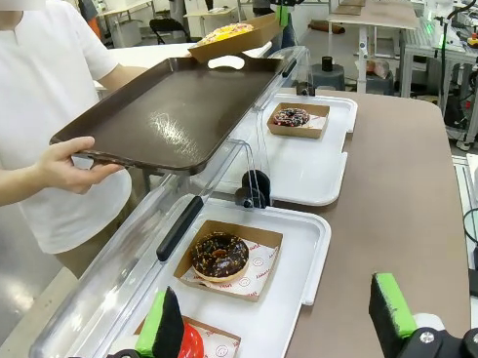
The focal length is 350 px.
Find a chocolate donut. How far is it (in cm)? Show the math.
Pixel: (220, 254)
Opposite edges: (191, 257), (248, 257)
Apparent span = 248 − 191 = 57 px
True span ≈ 9.0 cm
Depth = focal length × true span ÷ apparent span = 350 × 9.0 ÷ 57 = 55.3 cm
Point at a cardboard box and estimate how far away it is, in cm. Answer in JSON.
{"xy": [266, 25], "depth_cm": 54.8}
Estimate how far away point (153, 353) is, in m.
0.104
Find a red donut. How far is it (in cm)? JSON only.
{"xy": [190, 357], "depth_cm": 41.8}
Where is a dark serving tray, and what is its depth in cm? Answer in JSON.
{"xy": [158, 118], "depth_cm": 54.9}
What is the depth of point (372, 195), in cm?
67.3
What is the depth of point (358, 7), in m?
2.126
